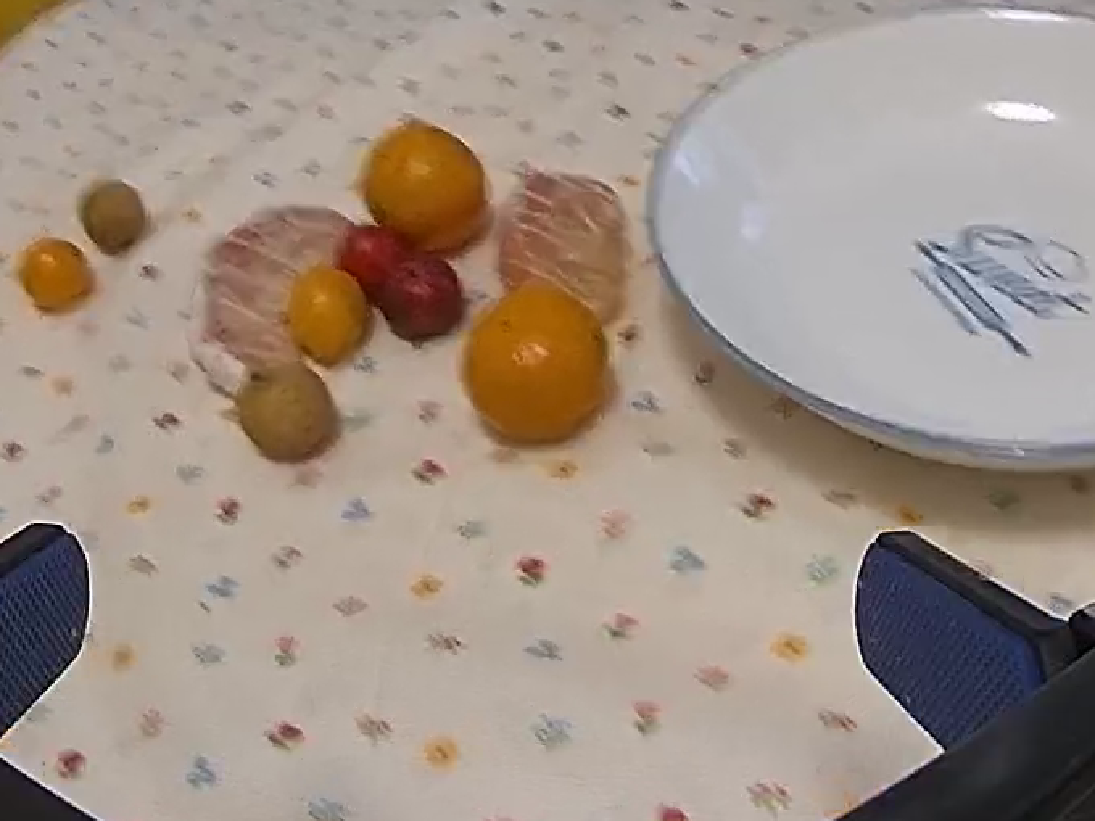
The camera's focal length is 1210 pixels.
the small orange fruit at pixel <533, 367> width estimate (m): 0.038
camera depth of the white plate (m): 0.338
